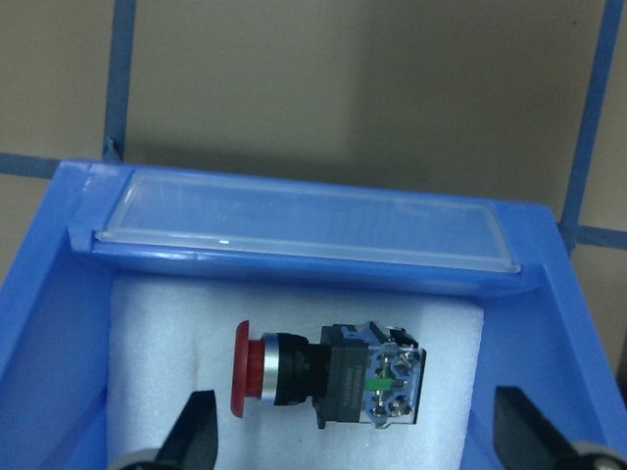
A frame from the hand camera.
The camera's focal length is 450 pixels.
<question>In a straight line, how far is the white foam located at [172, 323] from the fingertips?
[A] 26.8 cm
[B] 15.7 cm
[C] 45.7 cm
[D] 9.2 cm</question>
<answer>D</answer>
